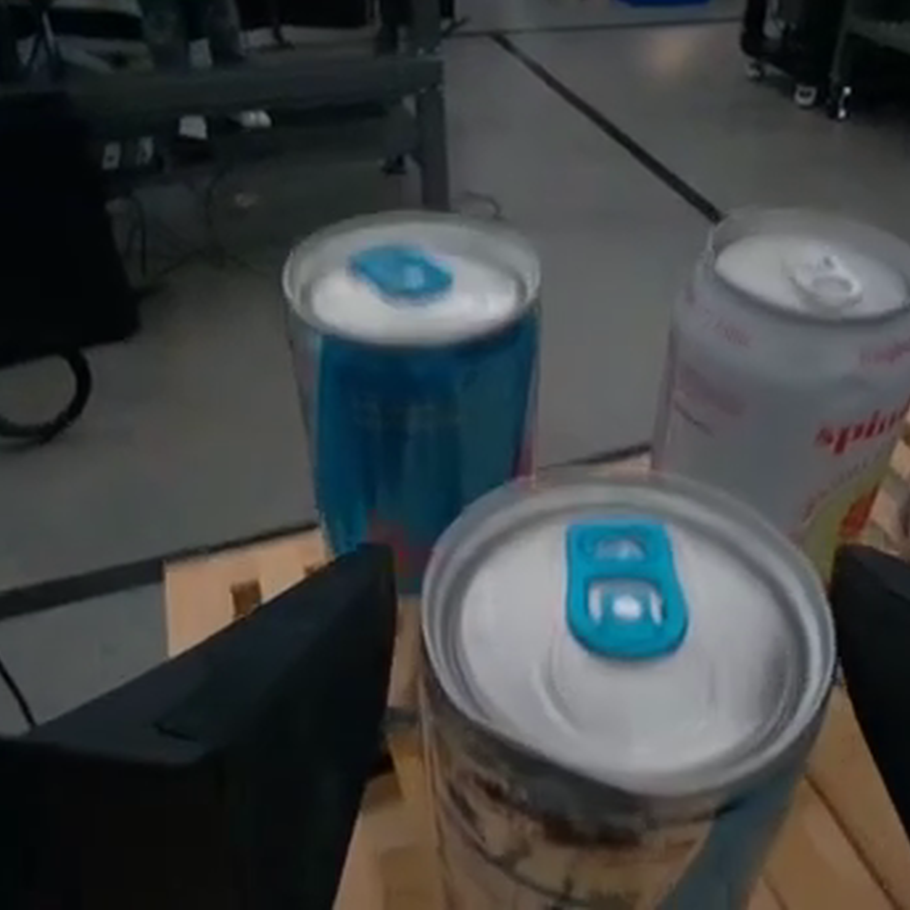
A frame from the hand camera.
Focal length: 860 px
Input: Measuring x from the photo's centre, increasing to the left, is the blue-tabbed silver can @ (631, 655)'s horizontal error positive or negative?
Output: Negative.
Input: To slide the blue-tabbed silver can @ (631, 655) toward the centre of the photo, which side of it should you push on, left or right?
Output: Right.
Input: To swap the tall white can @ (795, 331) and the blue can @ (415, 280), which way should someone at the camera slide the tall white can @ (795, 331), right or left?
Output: Left.
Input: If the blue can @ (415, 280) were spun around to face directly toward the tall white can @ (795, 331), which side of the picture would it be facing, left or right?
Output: Right.
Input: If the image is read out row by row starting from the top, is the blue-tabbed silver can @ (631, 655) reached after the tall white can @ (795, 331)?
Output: Yes.
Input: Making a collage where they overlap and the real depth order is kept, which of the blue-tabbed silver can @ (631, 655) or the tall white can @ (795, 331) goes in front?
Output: The blue-tabbed silver can.
